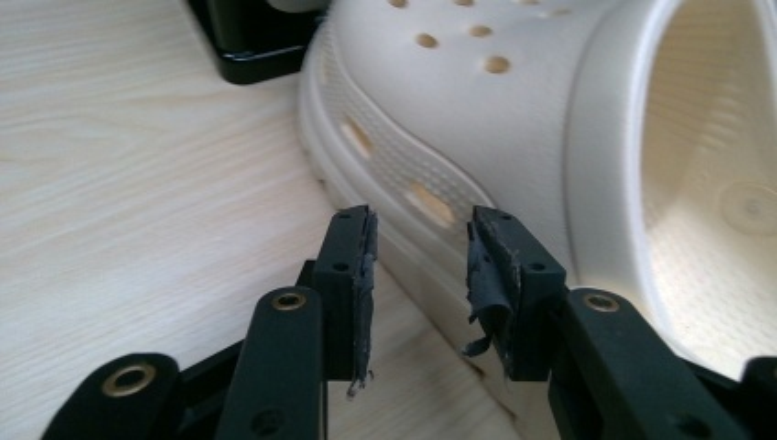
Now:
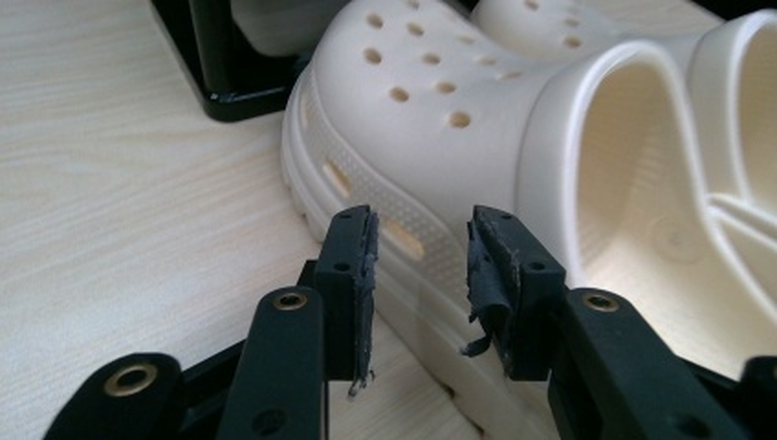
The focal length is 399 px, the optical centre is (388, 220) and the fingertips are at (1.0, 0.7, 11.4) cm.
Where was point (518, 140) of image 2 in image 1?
[569, 85]
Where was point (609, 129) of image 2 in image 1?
[672, 76]
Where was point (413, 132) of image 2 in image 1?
[443, 82]
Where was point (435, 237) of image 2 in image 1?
[466, 200]
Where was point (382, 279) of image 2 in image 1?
[406, 250]
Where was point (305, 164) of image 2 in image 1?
[323, 124]
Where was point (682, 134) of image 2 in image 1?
[771, 81]
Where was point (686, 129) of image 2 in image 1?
[773, 75]
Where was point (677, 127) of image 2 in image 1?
[765, 71]
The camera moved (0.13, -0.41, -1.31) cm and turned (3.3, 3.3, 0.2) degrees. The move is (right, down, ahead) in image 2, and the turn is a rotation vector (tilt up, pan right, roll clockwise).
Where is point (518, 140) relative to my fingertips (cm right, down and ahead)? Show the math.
In image 1: (569, 85)
Lens distortion: small
With the camera's turn undone = (569, 85) rotated by (-3.3, -3.3, -0.2) degrees = (539, 112)
Parallax in y = 112 - 140 = -28 px
Pixels from centre = 112 - 220 = -108 px
Depth = (focal length · move down - pixels from centre · move ahead) / parallax = (399 · (-0.41) - (-108) · (-1.31)) / (-28) = (-163.59 - 141.48) / (-28) = -305.07 / (-28) = 10.9 cm
Right of the camera = (x - centre x) · depth / focal length = (518 - 388) · 10.9 / 399 = 3.6 cm
Down from the camera = (y - centre y) · depth / focal length = (140 - 220) · 10.9 / 399 = -2.2 cm
Offset = (right, down, depth) - fingertips = (3.6, -2.2, 10.9) - (1.0, 0.7, 11.4) = (2.6, -2.9, -0.5) cm
Is that point where the fingertips would close? no
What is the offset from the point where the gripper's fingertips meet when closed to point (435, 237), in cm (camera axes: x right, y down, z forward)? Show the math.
In image 1: (466, 200)
Lens distortion: small
With the camera's turn undone = (466, 200) rotated by (-3.3, -3.3, -0.2) degrees = (442, 223)
Parallax in y = 223 - 237 = -14 px
Pixels from centre = 223 - 220 = 3 px
Depth = (focal length · move down - pixels from centre · move ahead) / parallax = (399 · (-0.41) - 3 · (-1.31)) / (-14) = (-163.59 - (-3.93)) / (-14) = -159.66 / (-14) = 11.4 cm
Right of the camera = (x - centre x) · depth / focal length = (435 - 388) · 11.4 / 399 = 1.3 cm
Down from the camera = (y - centre y) · depth / focal length = (237 - 220) · 11.4 / 399 = 0.5 cm
Offset = (right, down, depth) - fingertips = (1.3, 0.5, 11.4) - (1.0, 0.7, 11.4) = (0.3, -0.2, 0.0) cm
Is that point where the fingertips would close? yes
